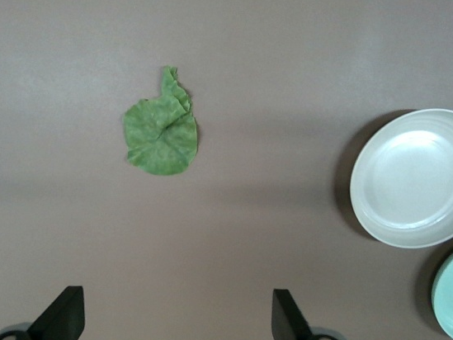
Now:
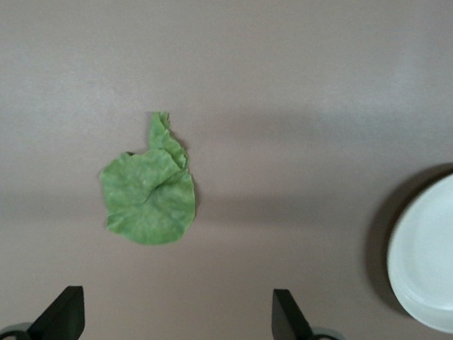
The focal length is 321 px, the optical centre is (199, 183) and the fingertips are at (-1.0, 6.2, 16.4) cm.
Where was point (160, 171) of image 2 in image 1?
[169, 113]
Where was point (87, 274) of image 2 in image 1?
[109, 206]
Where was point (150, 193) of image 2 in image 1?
[162, 131]
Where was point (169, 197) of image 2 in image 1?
[177, 135]
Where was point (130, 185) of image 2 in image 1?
[146, 125]
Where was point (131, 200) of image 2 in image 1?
[147, 137]
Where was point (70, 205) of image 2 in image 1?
[98, 142]
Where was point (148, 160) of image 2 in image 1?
[161, 104]
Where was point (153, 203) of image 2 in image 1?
[164, 140]
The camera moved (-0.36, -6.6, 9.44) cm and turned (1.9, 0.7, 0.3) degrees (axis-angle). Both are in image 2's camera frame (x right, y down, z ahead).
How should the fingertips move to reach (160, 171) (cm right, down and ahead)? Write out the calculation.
Same point in image 1: (169, 113)
Lens distortion: small
Corrected for the turn = (169, 113) rotated by (-1.9, -0.7, -0.3) degrees = (165, 124)
Shift in y = 124 − 171 = -47 px
Pixels from centre = 124 − 183 = -59 px
Depth = (focal length × move down − pixels from centre × move ahead) ÷ shift = (321 × (-6.6) − (-59) × 9.44) ÷ (-47) = (-2118.6 − (-556.96)) ÷ (-47) = -1561.64 ÷ (-47) = 33.2 cm
Right of the camera = (x − centre x) × depth ÷ focal length = (160 − 199) × 33.2 ÷ 321 = -4.0 cm
Down from the camera = (y − centre y) × depth ÷ focal length = (171 − 183) × 33.2 ÷ 321 = -1.2 cm
Offset = (right, down, depth) − fingertips = (-4.0, -1.2, 33.2) − (-1.0, 6.2, 16.4) = (-3.0, -7.4, 16.8) cm
If I closed now, would that point be between the fingertips? no
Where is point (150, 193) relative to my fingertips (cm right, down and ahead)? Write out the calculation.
Same point in image 1: (162, 131)
Lens distortion: small
Corrected for the turn = (162, 131) rotated by (-1.9, -0.7, -0.3) degrees = (158, 142)
Shift in y = 142 − 193 = -51 px
Pixels from centre = 142 − 183 = -41 px
Depth = (focal length × move down − pixels from centre × move ahead) ÷ shift = (321 × (-6.6) − (-41) × 9.44) ÷ (-51) = (-2118.6 − (-387.04)) ÷ (-51) = -1731.56 ÷ (-51) = 34.0 cm
Right of the camera = (x − centre x) × depth ÷ focal length = (150 − 199) × 34.0 ÷ 321 = -5.2 cm
Down from the camera = (y − centre y) × depth ÷ focal length = (193 − 183) × 34.0 ÷ 321 = 1.1 cm
Offset = (right, down, depth) − fingertips = (-5.2, 1.1, 34.0) − (-1.0, 6.2, 16.4) = (-4.2, -5.1, 17.6) cm
If I closed now, would that point be between the fingertips? no
